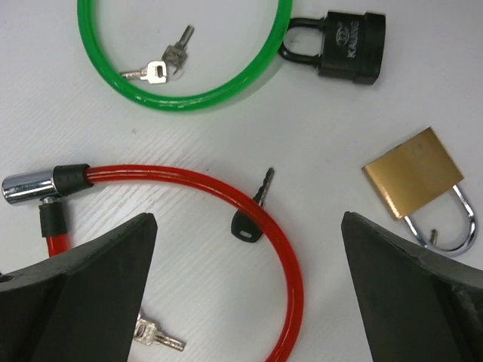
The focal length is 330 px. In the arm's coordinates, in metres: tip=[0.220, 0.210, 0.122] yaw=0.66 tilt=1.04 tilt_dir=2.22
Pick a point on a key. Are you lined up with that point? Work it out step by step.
Key: pixel (245, 230)
Where the gripper would land if it went straight down: (246, 225)
Offset right in the picture: about 0.001 m
Offset up in the picture: about -0.004 m
Picture right, in the arm's axes = (cos(yaw), sin(yaw)) = (cos(0.66), sin(0.66)) = (0.790, 0.613)
Picture up, in the arm's axes = (-sin(yaw), cos(yaw)) = (-0.613, 0.790)
Move = offset right * picture right + offset up * picture up = 0.001 * (0.790, 0.613) + (-0.004) * (-0.613, 0.790) = (0.003, -0.003) m
New position = tip + move = (0.220, 0.210) + (0.003, -0.003) = (0.223, 0.207) m
Distance to move = sqrt(0.003^2 + (-0.003)^2) = 0.004 m
Lined up (within 0.02 m)? 0.004 < 0.02, so yes
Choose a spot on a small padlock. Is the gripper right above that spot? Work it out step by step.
Small padlock: pixel (350, 58)
Where the gripper would land if it went straight down: (246, 225)
Offset right in the picture: about 0.083 m
Offset up in the picture: about 0.132 m
Picture right, in the arm's axes = (cos(yaw), sin(yaw)) = (cos(0.66), sin(0.66)) = (0.790, 0.613)
Picture up, in the arm's axes = (-sin(yaw), cos(yaw)) = (-0.613, 0.790)
Move = offset right * picture right + offset up * picture up = 0.083 * (0.790, 0.613) + 0.132 * (-0.613, 0.790) = (-0.015, 0.155) m
New position = tip + move = (0.220, 0.210) + (-0.015, 0.155) = (0.205, 0.365) m
Distance to move = sqrt((-0.015)^2 + 0.155^2) = 0.156 m
Lined up (within 0.02 m)? 0.156 >= 0.02, so no
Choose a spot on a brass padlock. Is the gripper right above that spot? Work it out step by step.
Brass padlock: pixel (414, 173)
Where the gripper would land if it went straight down: (246, 225)
Offset right in the picture: about 0.134 m
Offset up in the picture: about 0.040 m
Picture right, in the arm's axes = (cos(yaw), sin(yaw)) = (cos(0.66), sin(0.66)) = (0.790, 0.613)
Picture up, in the arm's axes = (-sin(yaw), cos(yaw)) = (-0.613, 0.790)
Move = offset right * picture right + offset up * picture up = 0.134 * (0.790, 0.613) + 0.040 * (-0.613, 0.790) = (0.081, 0.114) m
New position = tip + move = (0.220, 0.210) + (0.081, 0.114) = (0.301, 0.324) m
Distance to move = sqrt(0.081^2 + 0.114^2) = 0.140 m
Lined up (within 0.02 m)? 0.140 >= 0.02, so no
